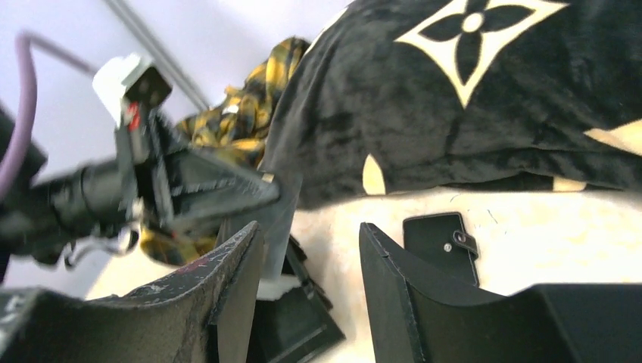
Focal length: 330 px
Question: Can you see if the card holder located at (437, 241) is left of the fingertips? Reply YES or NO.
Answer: NO.

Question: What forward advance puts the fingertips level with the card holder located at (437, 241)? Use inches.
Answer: Along where the gripper points, the separation between its tips and the card holder located at (437, 241) is 5.0 inches.

